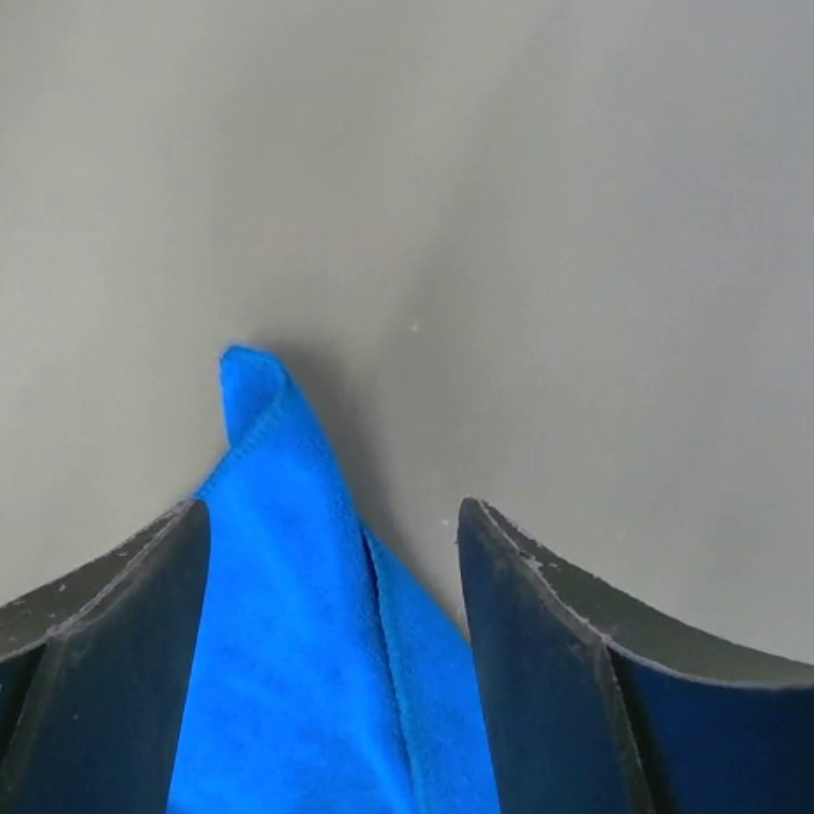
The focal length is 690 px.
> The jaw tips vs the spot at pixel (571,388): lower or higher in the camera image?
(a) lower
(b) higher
(a) lower
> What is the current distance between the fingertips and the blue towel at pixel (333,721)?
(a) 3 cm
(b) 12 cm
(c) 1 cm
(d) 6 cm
(b) 12 cm
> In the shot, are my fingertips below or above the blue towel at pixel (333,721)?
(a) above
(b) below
(a) above
